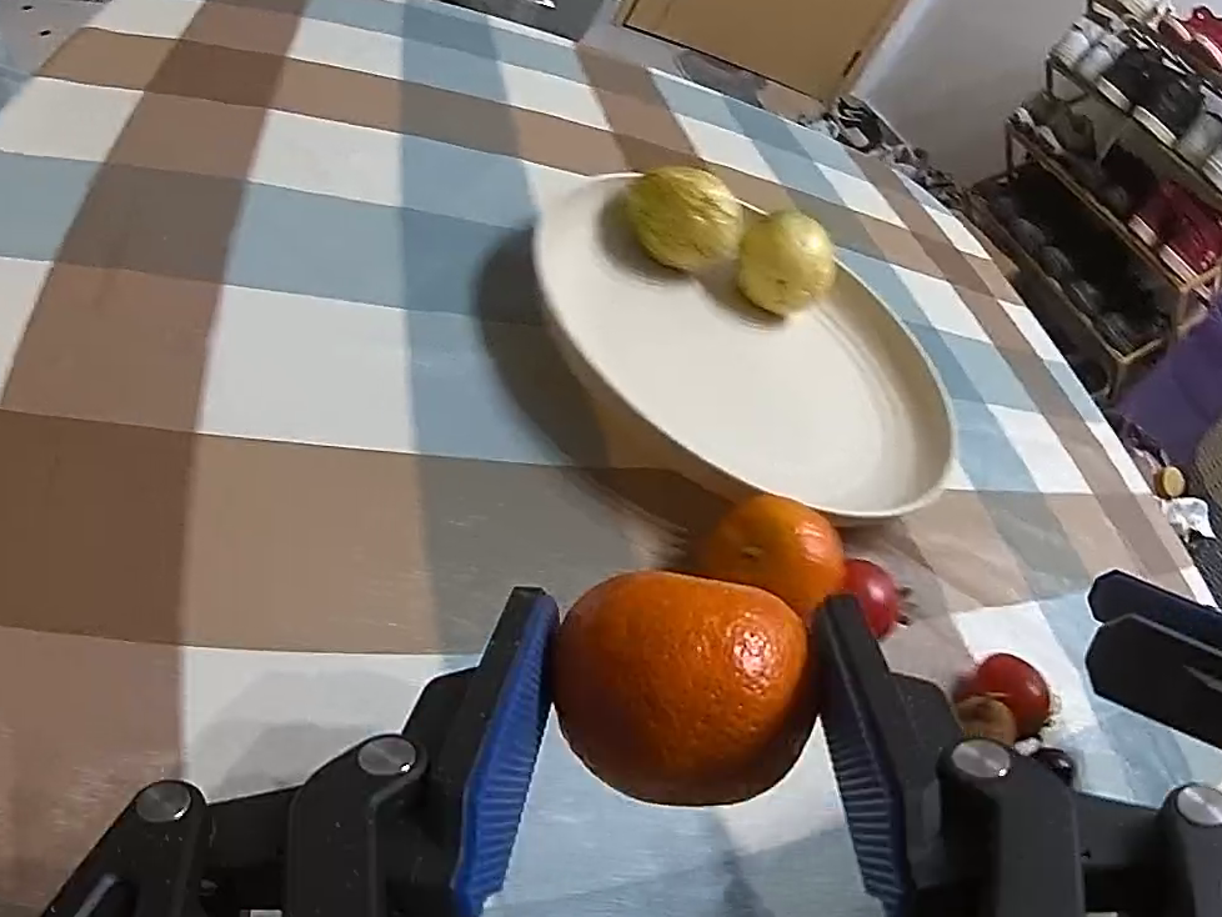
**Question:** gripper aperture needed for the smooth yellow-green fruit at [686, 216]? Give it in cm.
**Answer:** The smooth yellow-green fruit at [686, 216] measures 4.6 cm across.

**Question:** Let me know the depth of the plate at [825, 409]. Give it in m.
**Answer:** The plate at [825, 409] is at a depth of 0.332 m.

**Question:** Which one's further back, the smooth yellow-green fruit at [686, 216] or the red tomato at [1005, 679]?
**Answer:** Between the smooth yellow-green fruit at [686, 216] and the red tomato at [1005, 679], the one lying at greater depth is the smooth yellow-green fruit.

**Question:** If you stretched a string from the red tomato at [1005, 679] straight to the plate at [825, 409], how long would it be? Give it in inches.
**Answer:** In the real scene, the red tomato at [1005, 679] and the plate at [825, 409] are separated by 5.5 in, point to point.

